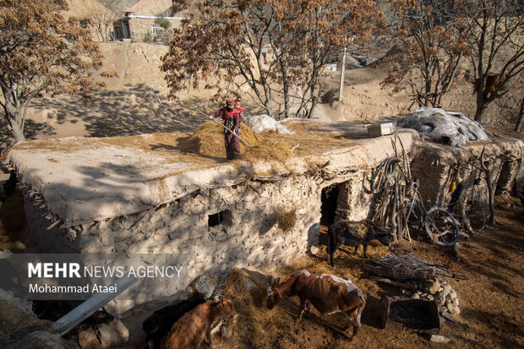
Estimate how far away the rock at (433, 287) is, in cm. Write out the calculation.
Endpoints: (424, 287), (440, 287)
Physical size: about 35.1 cm
Size in pixels = 440 - 424 = 16 px
Focal length: about 300 px
Depth = focal length * physical size / size in pixels = 300 * 35.1 / 16 = 658.1 cm
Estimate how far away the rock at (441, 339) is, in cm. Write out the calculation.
Endpoints: (429, 338), (450, 340)
Physical size: about 38.5 cm
Size in pixels = sqrt((450 - 429)^2 + (340 - 338)^2) = 21 px
Depth = focal length * physical size / size in pixels = 300 * 38.5 / 21 = 550.0 cm
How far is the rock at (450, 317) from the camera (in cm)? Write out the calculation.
Endpoints: (442, 313), (457, 321)
Physical size: about 34.4 cm
Size in pixels = sqrt((457 - 442)^2 + (321 - 313)^2) = 17 px
Depth = focal length * physical size / size in pixels = 300 * 34.4 / 17 = 607.1 cm
